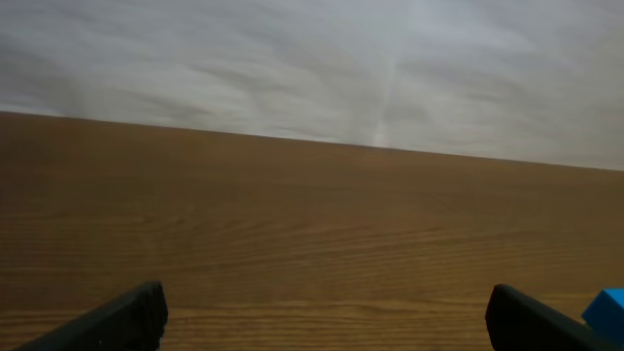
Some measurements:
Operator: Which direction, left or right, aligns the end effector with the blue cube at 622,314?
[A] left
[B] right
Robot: B
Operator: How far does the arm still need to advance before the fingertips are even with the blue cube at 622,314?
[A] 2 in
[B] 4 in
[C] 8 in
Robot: B
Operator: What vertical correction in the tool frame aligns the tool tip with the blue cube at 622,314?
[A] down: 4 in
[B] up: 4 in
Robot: A
